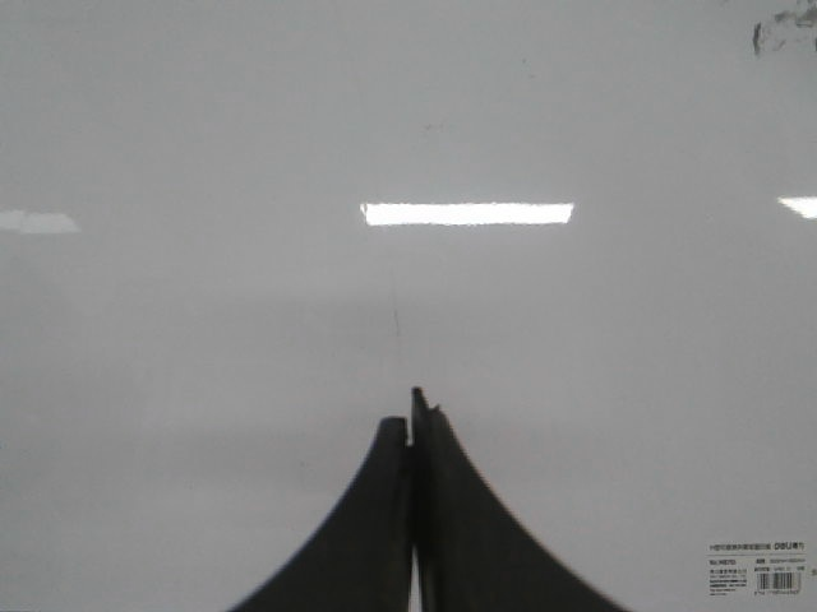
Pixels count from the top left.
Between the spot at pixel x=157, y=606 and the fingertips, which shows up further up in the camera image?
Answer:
the fingertips
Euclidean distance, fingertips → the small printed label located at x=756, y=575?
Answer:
10.9 inches
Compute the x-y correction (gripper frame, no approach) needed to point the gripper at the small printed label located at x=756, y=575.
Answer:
right by 6.6 inches, down by 6.6 inches
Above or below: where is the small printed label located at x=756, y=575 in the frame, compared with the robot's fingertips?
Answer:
below
